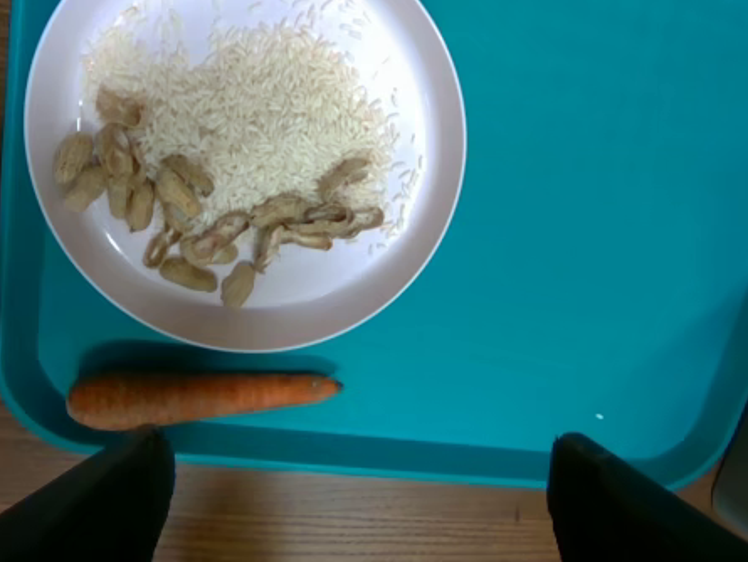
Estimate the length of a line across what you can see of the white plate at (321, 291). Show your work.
Real size ≈ 18.6 cm
Opposite edges: (27, 153), (464, 153)
Size in pixels = 464 - 27 = 437 px
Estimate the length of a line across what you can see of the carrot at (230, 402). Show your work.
Real size ≈ 11.9 cm
Opposite edges: (68, 402), (321, 402)
Size in pixels = 321 - 68 = 253 px
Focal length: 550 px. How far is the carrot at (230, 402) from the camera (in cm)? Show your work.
Depth = focal length × real size / size in pixels = 550 × 11.9 / 253 = 25.9 cm
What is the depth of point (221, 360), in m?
0.278
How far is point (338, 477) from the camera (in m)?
0.313
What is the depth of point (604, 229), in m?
0.297
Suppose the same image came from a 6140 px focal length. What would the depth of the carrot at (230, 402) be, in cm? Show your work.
Depth = focal length × real size / size in pixels = 6140 × 11.9 / 253 = 288.8 cm
